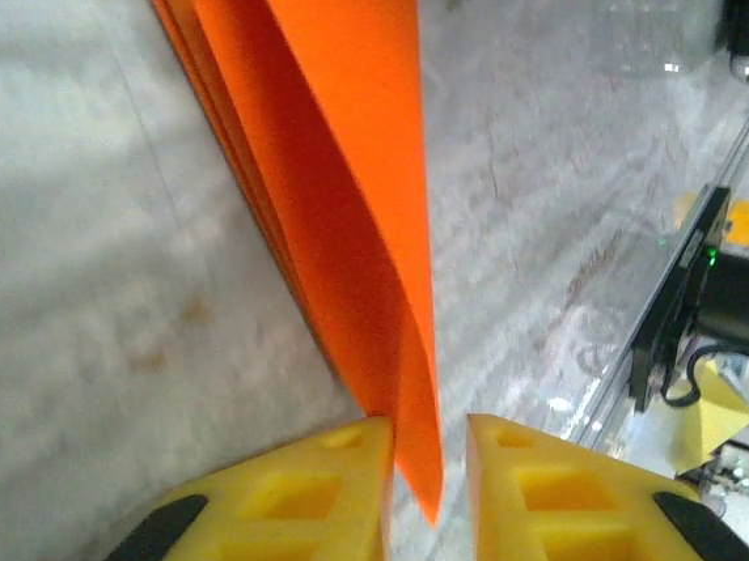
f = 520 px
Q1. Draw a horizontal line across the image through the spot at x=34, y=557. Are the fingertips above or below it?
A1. above

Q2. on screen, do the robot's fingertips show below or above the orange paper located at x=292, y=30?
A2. below

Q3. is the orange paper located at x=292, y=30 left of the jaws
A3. yes

